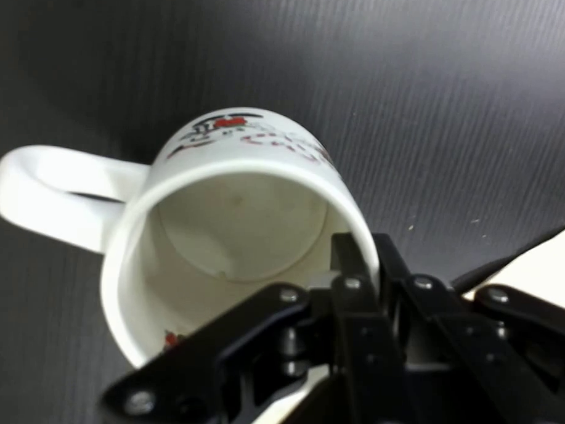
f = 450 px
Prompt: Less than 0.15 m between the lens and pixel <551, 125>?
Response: No

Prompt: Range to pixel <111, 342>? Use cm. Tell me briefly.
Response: The camera sees pixel <111, 342> at a depth of 26.0 cm.

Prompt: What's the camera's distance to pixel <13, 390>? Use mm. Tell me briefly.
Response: Pixel <13, 390> has a depth from the camera of 258 mm.

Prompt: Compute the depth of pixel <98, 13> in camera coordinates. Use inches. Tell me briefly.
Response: In camera coordinates, pixel <98, 13> has a depth of 8.2 in.

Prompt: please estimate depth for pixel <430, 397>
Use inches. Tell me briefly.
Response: Along the camera's viewing axis, pixel <430, 397> is 3.5 in out.

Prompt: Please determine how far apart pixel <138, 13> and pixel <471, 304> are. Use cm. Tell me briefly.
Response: A string stretched from pixel <138, 13> to pixel <471, 304> would measure 19.0 cm.

